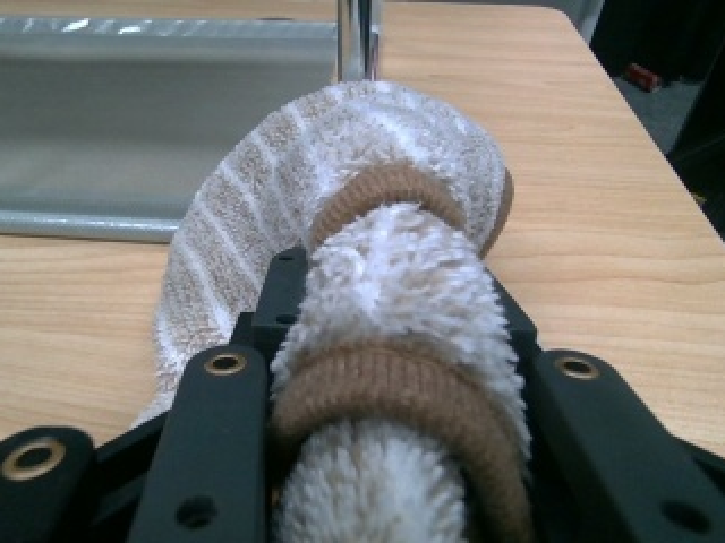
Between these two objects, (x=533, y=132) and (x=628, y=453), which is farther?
(x=533, y=132)

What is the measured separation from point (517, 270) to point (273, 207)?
111 millimetres

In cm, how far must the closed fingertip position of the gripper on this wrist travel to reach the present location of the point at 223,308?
4.2

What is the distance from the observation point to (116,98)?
0.305 m

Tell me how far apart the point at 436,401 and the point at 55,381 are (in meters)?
0.145

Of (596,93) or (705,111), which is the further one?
(705,111)

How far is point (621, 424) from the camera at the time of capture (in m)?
0.063

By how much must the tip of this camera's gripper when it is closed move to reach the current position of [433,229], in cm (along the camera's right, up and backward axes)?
(1.0, 1.4, 2.8)

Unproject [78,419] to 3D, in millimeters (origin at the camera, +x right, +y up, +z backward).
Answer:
(-87, -46, -145)

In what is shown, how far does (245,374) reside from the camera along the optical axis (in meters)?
0.072

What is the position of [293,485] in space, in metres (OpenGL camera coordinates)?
(-0.009, -0.028, -0.063)

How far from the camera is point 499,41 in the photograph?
0.393 m

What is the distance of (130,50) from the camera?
1.187 ft

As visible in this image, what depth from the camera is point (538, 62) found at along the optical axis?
0.362m

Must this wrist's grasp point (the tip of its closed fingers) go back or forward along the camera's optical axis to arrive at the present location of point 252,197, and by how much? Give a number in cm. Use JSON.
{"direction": "forward", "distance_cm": 2.8}

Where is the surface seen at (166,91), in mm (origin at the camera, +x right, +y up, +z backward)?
(-128, 117, -312)

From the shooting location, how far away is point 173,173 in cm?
24.4

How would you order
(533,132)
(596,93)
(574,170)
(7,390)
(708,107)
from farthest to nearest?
(708,107) → (596,93) → (533,132) → (574,170) → (7,390)

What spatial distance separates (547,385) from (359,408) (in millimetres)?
28

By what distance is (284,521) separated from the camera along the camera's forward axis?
0.201 feet

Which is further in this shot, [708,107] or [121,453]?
[708,107]

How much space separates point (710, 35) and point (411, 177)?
2.153 m

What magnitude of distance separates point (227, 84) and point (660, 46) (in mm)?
1968

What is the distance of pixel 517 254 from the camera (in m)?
0.207

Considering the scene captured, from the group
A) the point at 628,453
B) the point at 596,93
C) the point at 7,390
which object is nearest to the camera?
the point at 628,453

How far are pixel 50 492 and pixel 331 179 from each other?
7.3 centimetres

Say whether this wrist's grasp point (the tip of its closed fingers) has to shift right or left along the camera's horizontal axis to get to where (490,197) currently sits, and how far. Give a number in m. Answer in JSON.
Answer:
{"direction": "right", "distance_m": 0.033}
